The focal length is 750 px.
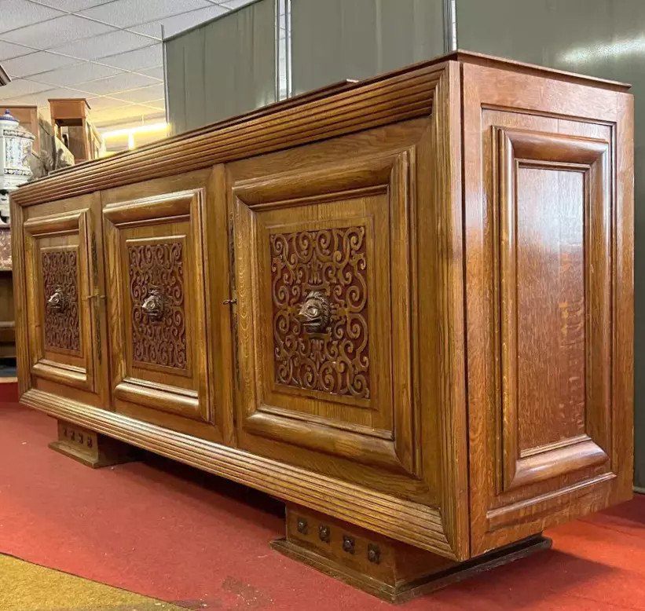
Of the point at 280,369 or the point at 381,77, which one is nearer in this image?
the point at 381,77

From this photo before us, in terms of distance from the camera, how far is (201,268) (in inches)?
69.5

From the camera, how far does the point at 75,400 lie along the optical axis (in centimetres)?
240

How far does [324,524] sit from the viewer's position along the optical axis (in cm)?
149

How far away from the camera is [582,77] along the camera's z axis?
1.34 meters

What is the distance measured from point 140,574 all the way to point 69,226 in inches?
48.4

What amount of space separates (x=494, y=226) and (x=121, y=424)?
1.33 metres

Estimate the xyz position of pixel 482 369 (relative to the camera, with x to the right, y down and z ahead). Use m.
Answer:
(0.26, 0.10, 1.21)

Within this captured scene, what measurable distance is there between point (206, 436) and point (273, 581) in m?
0.46

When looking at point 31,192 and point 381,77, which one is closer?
point 381,77

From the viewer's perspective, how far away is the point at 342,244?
140cm

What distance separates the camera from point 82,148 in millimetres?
6102

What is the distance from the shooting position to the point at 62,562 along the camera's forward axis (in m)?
1.58

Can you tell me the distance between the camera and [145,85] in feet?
26.6

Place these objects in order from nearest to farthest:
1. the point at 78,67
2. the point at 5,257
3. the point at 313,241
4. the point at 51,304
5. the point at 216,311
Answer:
the point at 313,241 → the point at 216,311 → the point at 51,304 → the point at 5,257 → the point at 78,67

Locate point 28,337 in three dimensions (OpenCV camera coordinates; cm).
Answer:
(-105, 11, 267)

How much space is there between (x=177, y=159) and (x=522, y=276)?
36.2 inches

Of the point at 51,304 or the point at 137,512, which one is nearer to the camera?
the point at 137,512

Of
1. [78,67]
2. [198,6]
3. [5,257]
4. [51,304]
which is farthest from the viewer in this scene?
[78,67]

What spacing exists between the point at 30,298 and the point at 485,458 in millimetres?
1950

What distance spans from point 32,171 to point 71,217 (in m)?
2.67

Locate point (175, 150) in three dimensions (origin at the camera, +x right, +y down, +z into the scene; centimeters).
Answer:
(-36, -38, 182)

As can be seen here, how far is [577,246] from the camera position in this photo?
4.51 ft
